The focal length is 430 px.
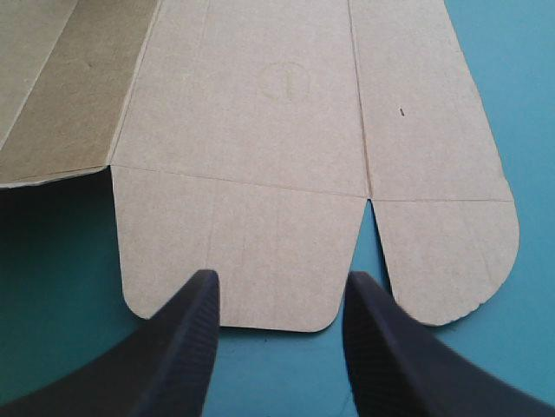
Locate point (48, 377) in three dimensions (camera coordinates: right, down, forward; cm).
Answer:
(-12.3, 10.2, 23.4)

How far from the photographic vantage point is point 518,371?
24.6 cm

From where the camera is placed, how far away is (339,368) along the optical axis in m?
0.242

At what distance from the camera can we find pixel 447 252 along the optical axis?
0.282m

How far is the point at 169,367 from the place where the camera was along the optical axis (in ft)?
0.240

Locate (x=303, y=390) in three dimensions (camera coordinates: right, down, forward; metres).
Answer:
(0.014, 0.110, 0.235)

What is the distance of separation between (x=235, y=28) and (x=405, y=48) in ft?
0.530

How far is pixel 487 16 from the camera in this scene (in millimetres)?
445

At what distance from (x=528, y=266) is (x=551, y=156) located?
105mm

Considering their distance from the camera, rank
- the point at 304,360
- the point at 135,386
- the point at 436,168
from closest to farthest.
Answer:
1. the point at 135,386
2. the point at 304,360
3. the point at 436,168

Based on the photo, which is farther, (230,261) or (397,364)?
(230,261)

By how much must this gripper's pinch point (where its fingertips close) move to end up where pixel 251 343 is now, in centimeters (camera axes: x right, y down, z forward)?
(-1.6, 5.7, 12.6)

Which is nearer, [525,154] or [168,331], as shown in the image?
[168,331]

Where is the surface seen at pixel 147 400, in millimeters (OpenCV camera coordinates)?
(-18, 30, 62)

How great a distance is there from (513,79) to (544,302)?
0.213m

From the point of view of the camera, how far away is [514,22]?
0.442 metres

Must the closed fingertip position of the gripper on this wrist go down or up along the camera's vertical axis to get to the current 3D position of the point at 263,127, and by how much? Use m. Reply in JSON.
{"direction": "up", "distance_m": 0.080}

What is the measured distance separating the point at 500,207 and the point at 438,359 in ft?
0.864

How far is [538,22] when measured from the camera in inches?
17.46

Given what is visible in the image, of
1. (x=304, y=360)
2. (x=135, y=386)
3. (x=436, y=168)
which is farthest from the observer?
(x=436, y=168)

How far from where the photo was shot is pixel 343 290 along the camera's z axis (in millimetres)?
266

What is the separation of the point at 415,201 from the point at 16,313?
0.265 metres

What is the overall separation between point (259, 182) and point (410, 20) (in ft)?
0.844

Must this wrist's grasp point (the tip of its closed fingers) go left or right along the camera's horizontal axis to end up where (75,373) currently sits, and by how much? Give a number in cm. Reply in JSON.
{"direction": "left", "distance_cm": 3.4}

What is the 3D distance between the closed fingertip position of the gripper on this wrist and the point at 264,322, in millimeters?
136

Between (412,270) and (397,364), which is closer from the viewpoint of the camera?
(397,364)

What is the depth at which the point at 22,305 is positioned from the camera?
25.6 centimetres
